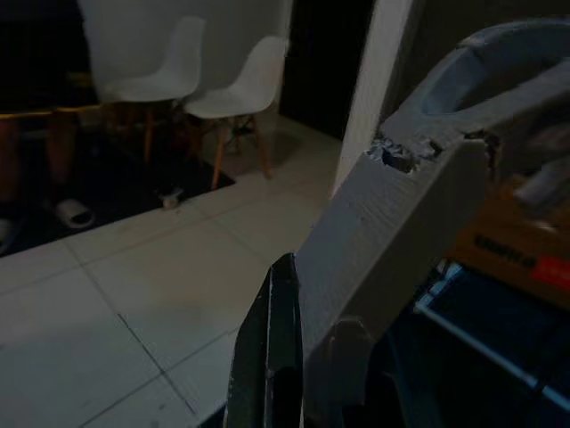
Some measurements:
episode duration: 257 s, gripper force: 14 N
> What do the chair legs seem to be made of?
Mostly wood
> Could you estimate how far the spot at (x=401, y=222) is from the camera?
roughly 6.1 centimeters
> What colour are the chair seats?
The chair seats are white.
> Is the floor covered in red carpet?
No, most of the visible floor is pale tile, with a dark mat in one area.
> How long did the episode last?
The episode lasted 257 s.
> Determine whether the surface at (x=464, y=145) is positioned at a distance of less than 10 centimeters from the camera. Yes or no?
yes
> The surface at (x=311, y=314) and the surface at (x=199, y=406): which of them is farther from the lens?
the surface at (x=199, y=406)
